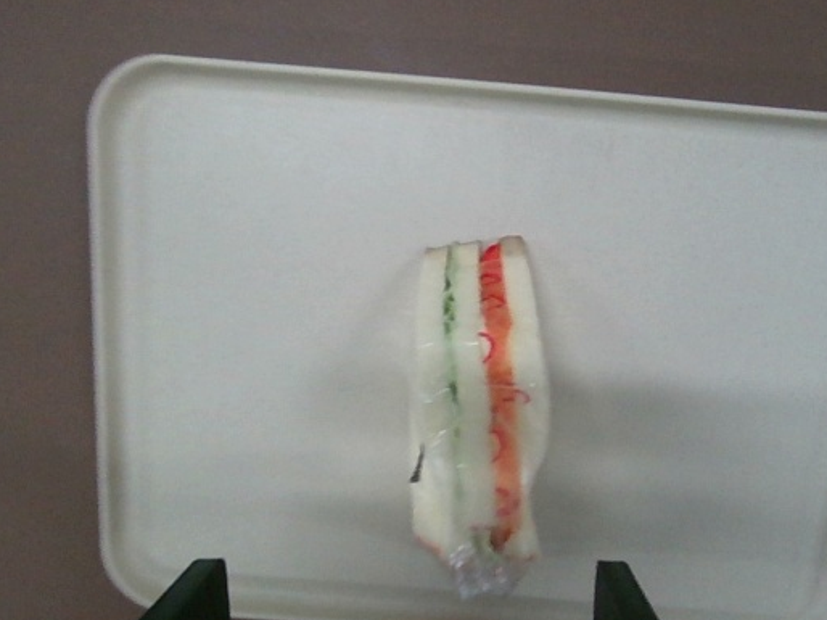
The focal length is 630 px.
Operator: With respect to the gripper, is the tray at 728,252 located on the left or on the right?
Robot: right
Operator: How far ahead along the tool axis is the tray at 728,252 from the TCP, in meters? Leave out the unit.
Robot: 0.141
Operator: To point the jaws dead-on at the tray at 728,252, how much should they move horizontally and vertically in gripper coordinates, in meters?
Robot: right: 0.136 and up: 0.085
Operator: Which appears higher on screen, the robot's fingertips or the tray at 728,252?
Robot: the tray at 728,252
